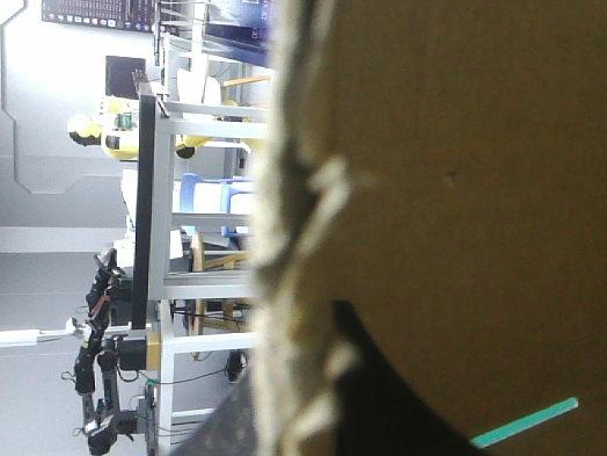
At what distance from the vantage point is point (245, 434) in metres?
0.074

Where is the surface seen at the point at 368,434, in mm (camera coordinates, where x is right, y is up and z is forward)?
(8, -25, 72)

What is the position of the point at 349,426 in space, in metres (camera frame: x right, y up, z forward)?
(0.006, -0.025, 0.075)

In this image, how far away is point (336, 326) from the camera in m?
0.104

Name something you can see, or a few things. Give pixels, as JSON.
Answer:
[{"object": "box", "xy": [501, 175]}]

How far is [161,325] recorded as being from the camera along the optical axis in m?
2.226

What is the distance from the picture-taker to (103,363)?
2312 millimetres

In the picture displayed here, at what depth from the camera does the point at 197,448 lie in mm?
71

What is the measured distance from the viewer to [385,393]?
0.271 feet

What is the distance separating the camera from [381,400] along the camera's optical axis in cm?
8.1

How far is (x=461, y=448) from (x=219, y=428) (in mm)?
30

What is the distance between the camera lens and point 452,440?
0.071 metres
